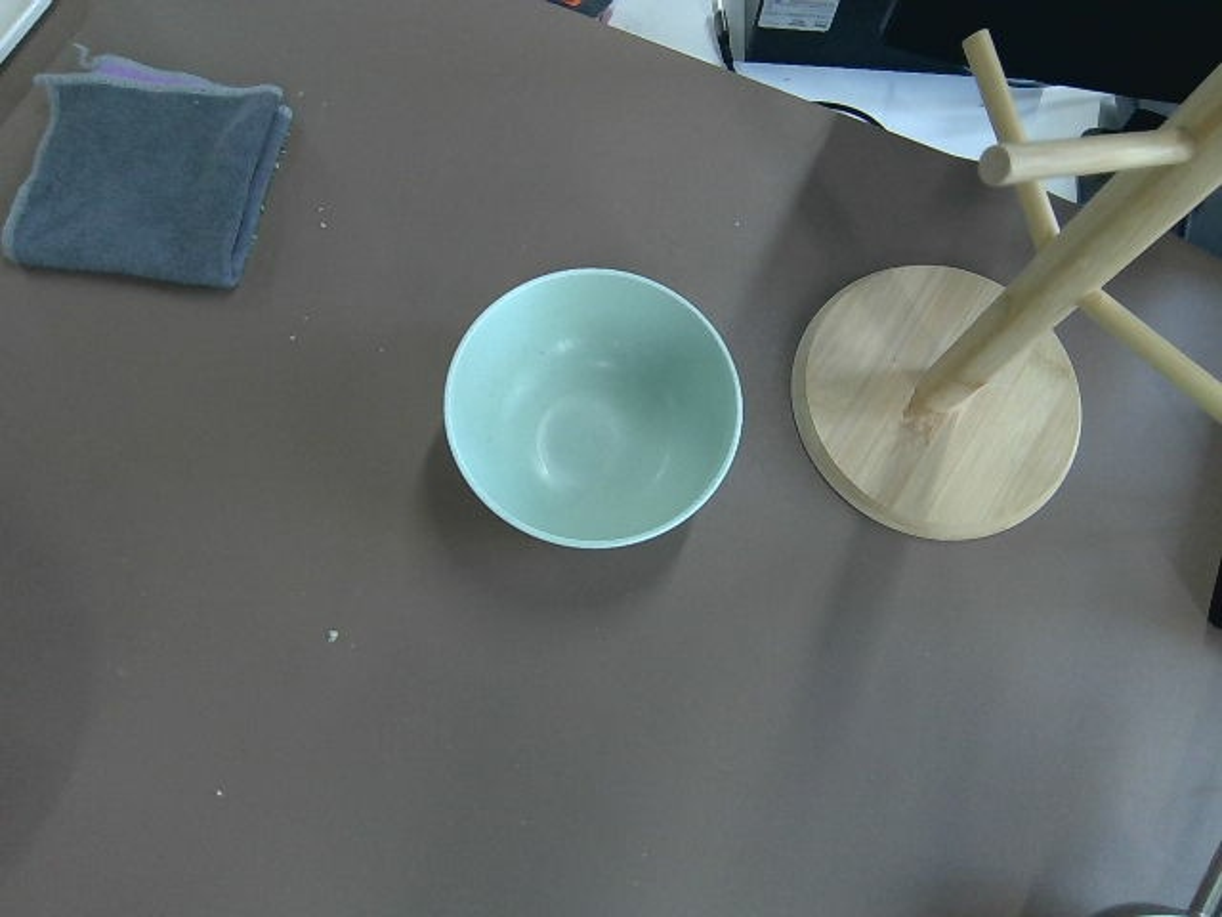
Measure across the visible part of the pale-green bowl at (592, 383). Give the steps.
Real size ~ 13.3 cm
Edges: (445, 408), (741, 408)
Apparent size = 741 - 445 = 296 px
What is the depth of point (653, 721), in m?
0.412
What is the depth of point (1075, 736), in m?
0.418
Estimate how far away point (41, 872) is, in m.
0.382
